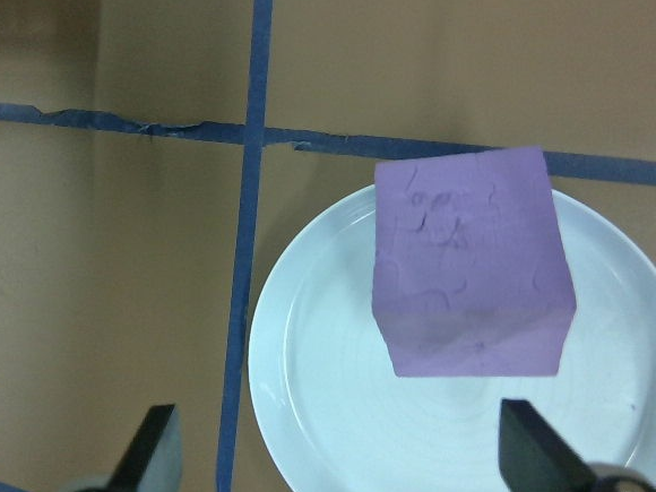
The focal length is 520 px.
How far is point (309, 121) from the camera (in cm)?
25.4
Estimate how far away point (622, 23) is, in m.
0.211
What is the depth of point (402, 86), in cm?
23.9
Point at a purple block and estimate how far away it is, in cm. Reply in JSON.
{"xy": [473, 295], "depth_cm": 16.4}
